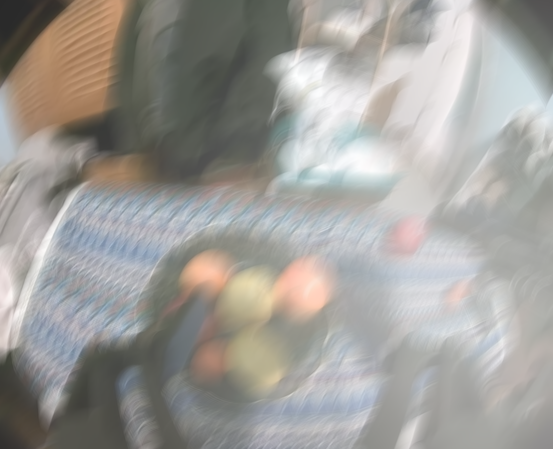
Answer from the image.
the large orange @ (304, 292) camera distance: 0.231 m
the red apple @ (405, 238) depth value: 0.330 m
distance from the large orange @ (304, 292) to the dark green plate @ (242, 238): 0.132 m
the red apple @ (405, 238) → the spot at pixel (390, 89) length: 1.550 m
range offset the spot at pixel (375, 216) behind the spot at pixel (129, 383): 0.211 m
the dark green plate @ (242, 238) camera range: 0.316 m
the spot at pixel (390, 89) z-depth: 1.180 m
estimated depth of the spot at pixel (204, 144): 0.500 m
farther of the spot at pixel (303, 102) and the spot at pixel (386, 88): the spot at pixel (386, 88)
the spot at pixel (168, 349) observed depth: 0.064 m
